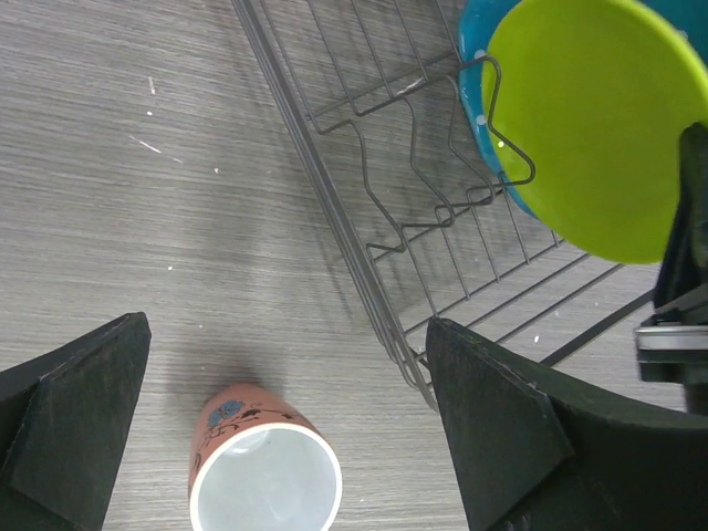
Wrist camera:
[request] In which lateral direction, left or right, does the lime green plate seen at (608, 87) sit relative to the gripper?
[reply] right
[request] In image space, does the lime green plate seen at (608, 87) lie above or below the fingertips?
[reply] above
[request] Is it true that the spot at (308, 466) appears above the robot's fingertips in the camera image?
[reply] no
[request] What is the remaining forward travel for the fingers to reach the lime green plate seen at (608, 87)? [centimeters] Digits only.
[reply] 13
